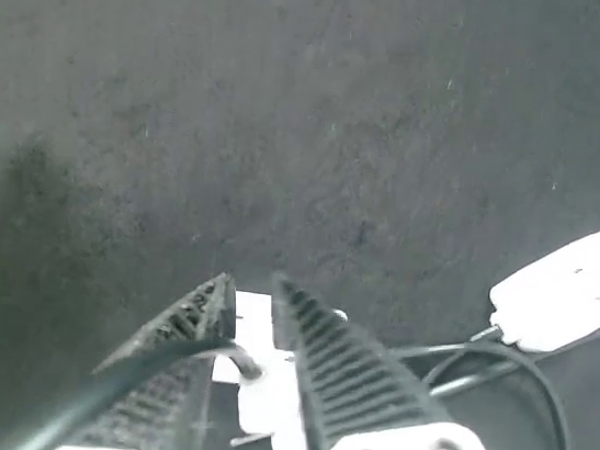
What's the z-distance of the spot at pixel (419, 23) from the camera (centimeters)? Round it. Estimated at 23 cm.
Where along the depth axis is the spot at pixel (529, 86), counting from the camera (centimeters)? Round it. Maybe 23 cm.
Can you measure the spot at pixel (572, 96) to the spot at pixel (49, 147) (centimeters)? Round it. 23 cm or so.
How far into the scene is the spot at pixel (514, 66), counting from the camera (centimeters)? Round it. 23 cm.
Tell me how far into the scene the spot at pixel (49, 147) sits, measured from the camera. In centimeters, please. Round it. Maybe 19 cm.
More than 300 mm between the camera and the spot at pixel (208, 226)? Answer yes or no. No.
